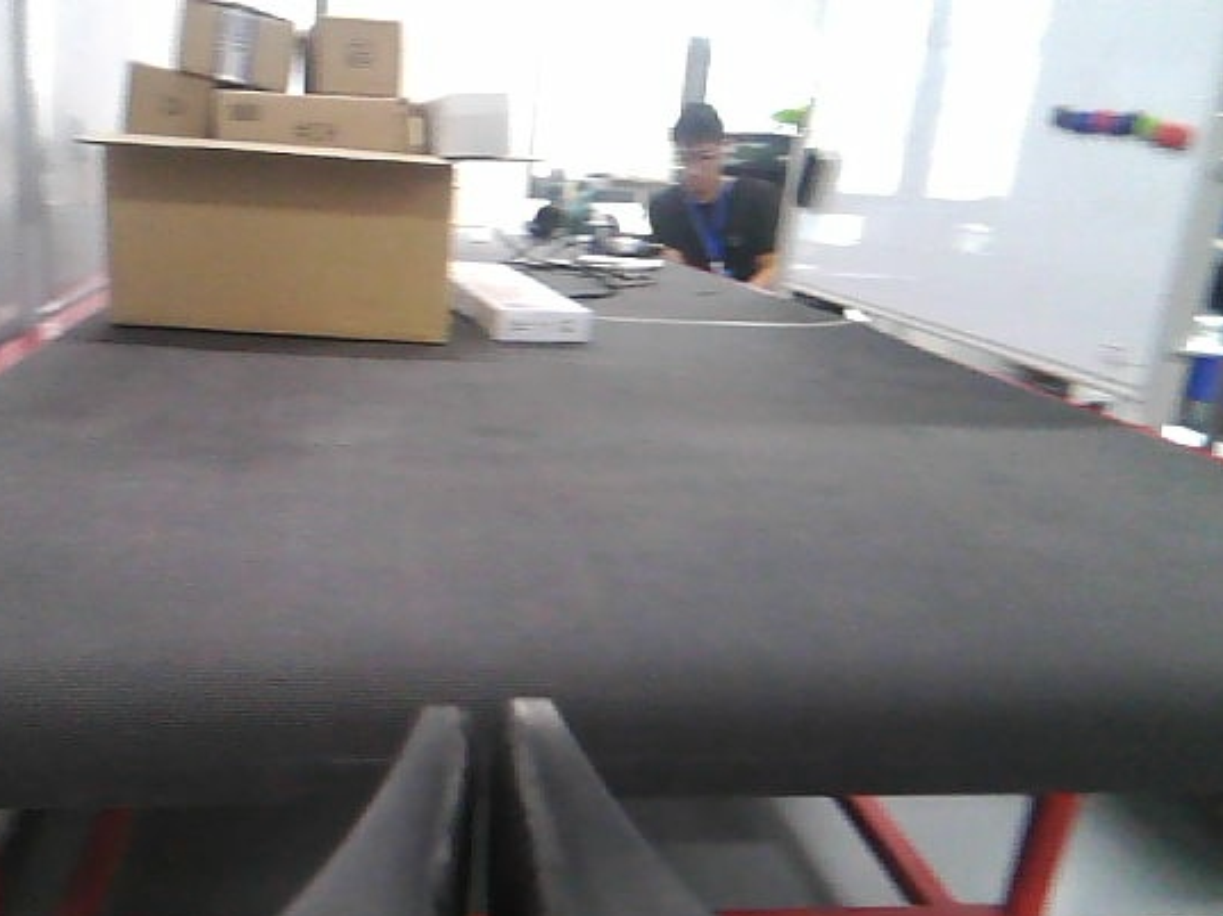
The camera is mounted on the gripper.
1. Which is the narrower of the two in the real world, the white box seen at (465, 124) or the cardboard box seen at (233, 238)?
white box
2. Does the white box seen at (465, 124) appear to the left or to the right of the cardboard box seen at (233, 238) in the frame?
right
